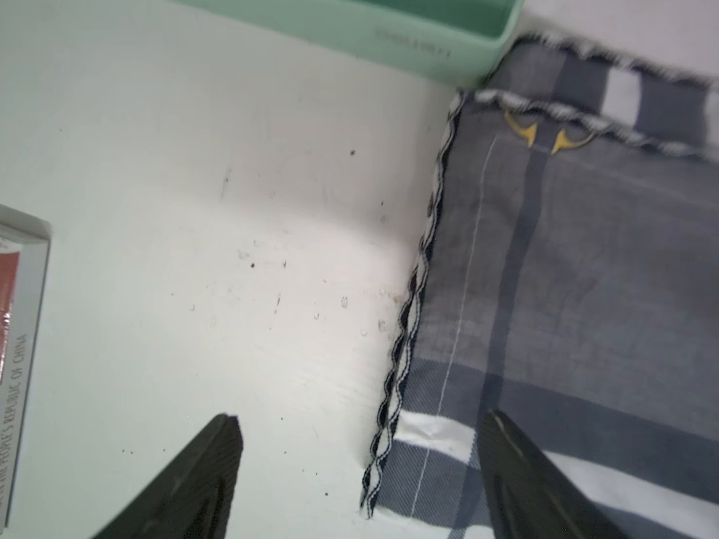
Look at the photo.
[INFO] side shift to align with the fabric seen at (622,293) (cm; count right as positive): +11.6
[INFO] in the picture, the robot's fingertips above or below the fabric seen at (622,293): below
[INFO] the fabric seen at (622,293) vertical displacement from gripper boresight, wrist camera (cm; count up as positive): +0.3
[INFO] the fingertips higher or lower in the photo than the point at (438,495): higher
